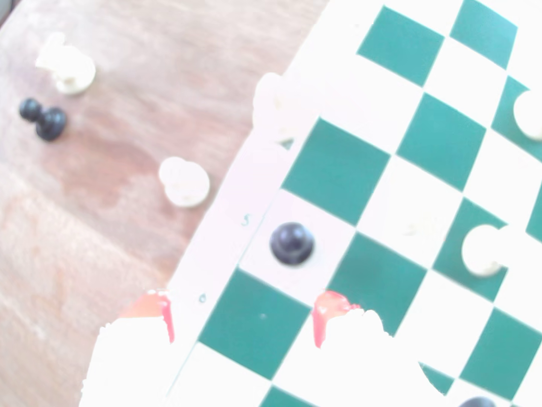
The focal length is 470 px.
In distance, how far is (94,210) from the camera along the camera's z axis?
204 mm

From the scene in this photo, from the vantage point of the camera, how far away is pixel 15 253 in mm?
202

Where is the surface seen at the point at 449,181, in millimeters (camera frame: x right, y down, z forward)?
(80, -10, 196)

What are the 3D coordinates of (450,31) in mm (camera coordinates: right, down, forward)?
(93, -90, 209)

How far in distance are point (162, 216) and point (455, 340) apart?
141 mm

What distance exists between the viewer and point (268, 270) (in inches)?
7.62

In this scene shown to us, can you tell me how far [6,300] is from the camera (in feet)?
0.650

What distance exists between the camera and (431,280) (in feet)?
0.619

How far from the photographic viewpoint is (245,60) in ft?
0.699

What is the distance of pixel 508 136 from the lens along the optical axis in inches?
7.79

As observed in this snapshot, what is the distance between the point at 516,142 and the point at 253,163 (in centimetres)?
12.9

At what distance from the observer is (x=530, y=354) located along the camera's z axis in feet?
0.587

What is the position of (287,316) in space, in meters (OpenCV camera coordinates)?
(0.007, 0.047, 0.190)

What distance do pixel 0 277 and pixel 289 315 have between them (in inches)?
5.88

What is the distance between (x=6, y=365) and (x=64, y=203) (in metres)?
0.095

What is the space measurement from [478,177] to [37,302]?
21.9cm

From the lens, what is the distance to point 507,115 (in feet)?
0.656

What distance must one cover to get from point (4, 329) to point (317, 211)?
0.557 feet
